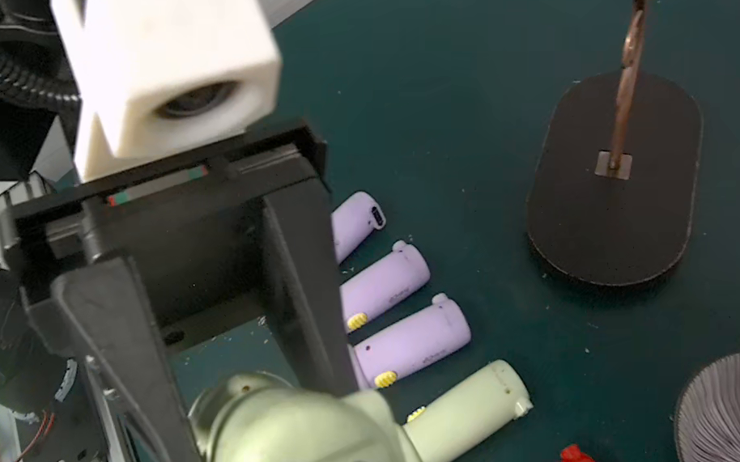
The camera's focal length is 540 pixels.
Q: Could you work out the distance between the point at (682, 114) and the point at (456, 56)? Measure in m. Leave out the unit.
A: 0.235
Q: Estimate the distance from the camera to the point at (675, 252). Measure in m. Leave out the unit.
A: 0.443
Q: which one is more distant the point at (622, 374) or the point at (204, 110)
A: point at (622, 374)
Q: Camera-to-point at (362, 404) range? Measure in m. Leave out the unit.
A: 0.127
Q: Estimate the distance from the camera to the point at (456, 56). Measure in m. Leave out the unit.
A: 0.637
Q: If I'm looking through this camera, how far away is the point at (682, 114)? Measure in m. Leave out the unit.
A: 0.510
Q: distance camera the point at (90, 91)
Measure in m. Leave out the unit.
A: 0.091
